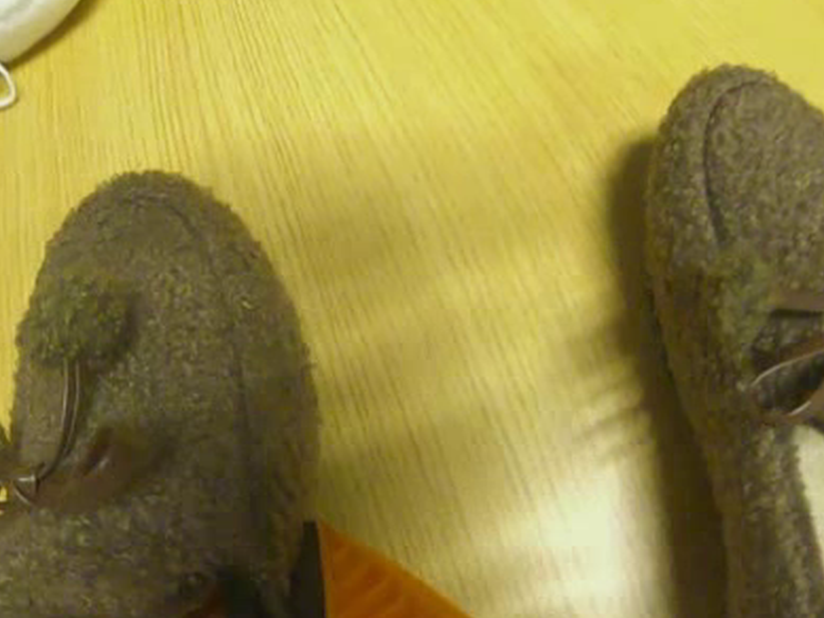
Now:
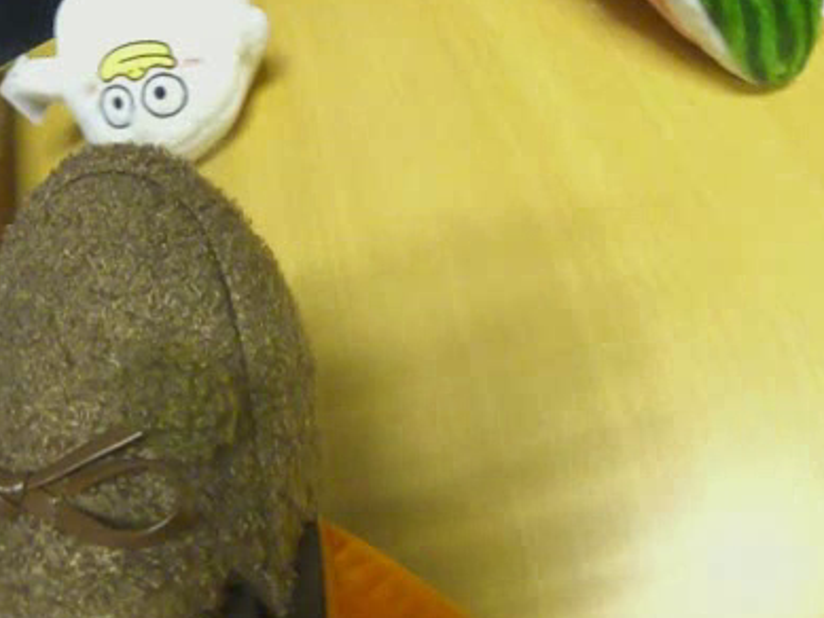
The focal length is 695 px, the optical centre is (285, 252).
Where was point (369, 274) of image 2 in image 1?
[274, 184]
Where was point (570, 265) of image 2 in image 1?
[580, 162]
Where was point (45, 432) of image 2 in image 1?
moved
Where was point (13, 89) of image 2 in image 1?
out of view
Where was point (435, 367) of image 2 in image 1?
[392, 318]
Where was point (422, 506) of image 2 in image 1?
[394, 543]
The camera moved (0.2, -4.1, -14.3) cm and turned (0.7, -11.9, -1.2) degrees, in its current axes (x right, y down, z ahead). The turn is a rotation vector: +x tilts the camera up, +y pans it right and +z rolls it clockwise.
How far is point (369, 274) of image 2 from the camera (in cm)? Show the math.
Same point in image 1: (274, 184)
Lens distortion: too large to triangulate
Depth by eye ≈ 40.6 cm
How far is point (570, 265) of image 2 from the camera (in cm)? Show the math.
Same point in image 1: (580, 162)
Lens distortion: too large to triangulate
Depth by eye ≈ 35.5 cm
